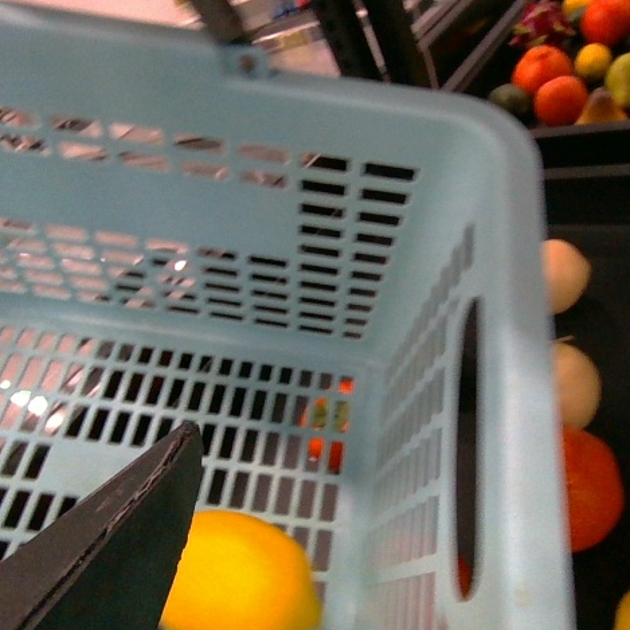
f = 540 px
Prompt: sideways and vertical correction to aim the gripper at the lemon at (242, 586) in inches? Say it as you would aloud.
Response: Three inches to the left, six inches down

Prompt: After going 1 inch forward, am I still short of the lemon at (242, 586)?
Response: Yep

